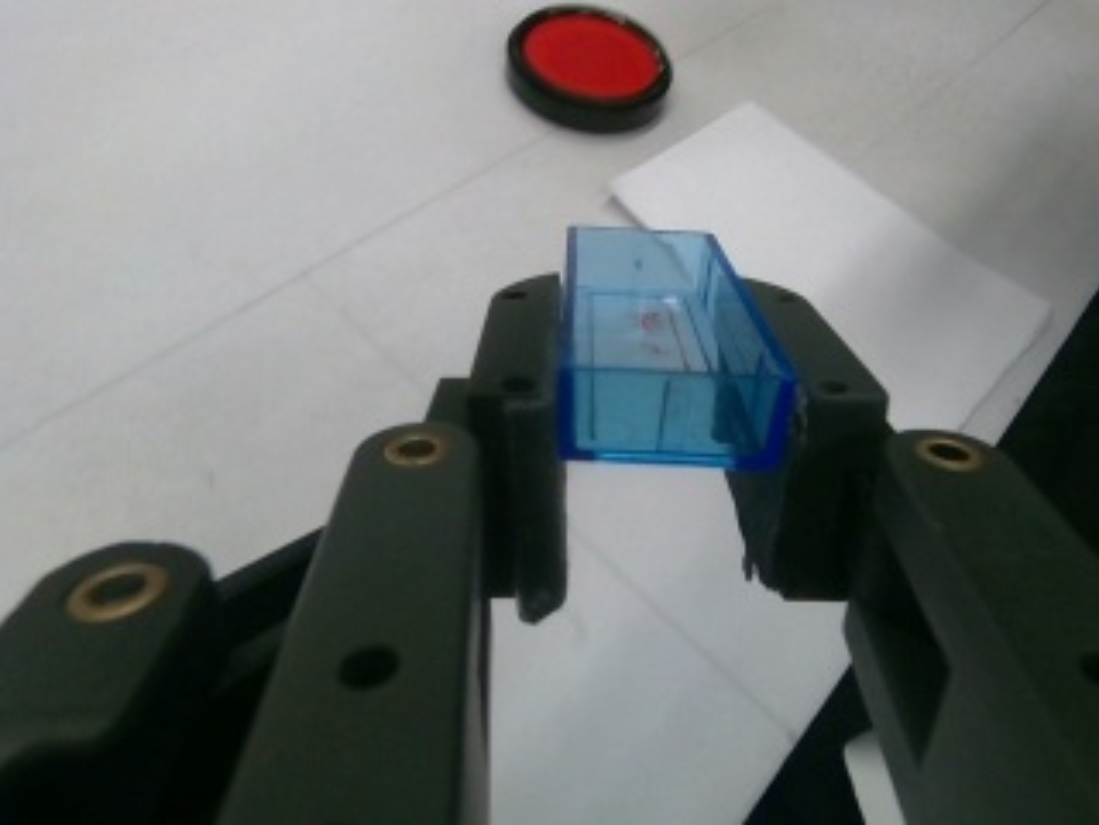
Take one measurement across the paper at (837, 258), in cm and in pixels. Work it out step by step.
Actual size ≈ 15.0 cm
Opposite edges: (688, 138), (994, 383)
Size in the image = √((994 - 688)² + (383 - 138)²) = 392 px
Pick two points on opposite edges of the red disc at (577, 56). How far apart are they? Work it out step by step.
Actual size ≈ 5.5 cm
Opposite edges: (527, 56), (657, 56)
Size in the image = 657 - 527 = 130 px
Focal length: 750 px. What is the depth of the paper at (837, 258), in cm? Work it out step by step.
Depth = focal length · actual size / size in the image = 750 · 15.0 / 392 = 28.7 cm
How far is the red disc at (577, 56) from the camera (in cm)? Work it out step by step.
Depth = focal length · actual size / size in the image = 750 · 5.5 / 130 = 31.7 cm
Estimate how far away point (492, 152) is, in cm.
28.3
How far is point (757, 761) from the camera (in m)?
0.18
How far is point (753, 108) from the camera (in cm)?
32.3
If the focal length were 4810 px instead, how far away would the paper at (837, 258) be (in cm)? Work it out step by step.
Depth = focal length · actual size / size in the image = 4810 · 15.0 / 392 = 184.1 cm
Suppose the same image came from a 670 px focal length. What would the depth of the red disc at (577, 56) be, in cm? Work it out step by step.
Depth = focal length · actual size / size in the image = 670 · 5.5 / 130 = 28.3 cm
